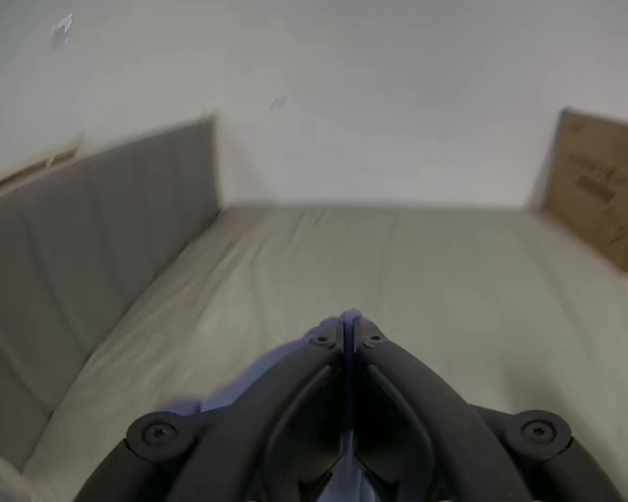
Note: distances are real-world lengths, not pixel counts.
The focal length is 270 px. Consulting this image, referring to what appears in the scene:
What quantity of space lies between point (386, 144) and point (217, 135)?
26.89 inches

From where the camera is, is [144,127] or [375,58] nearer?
[375,58]

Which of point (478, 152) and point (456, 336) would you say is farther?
point (478, 152)

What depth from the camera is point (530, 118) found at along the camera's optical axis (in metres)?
0.795

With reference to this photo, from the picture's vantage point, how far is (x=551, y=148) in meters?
0.840

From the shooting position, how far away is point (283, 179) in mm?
1071

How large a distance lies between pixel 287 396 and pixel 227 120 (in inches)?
43.75

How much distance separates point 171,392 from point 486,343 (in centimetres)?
58.4

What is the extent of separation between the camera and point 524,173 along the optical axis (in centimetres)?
92.4

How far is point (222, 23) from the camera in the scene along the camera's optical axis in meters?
0.762

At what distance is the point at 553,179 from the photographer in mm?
899

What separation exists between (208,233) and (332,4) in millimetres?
944

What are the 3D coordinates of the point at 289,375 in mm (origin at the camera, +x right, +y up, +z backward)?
(-8, -38, -79)

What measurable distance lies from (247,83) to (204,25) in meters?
0.334

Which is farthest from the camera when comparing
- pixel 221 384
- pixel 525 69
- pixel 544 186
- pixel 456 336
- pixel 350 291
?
pixel 544 186

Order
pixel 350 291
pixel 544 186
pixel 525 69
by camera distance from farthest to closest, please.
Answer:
pixel 544 186 → pixel 525 69 → pixel 350 291

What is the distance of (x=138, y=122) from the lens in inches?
39.30

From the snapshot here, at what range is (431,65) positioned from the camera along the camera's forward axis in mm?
769

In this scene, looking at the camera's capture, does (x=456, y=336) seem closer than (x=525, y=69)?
Yes

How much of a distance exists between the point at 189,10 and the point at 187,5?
2.8 centimetres

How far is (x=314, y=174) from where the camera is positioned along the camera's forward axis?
1.047 meters

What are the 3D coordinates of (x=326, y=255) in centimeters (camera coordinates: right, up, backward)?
(3.6, -1.3, -77.5)

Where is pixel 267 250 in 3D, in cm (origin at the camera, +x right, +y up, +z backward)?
(-13.9, 0.1, -81.2)
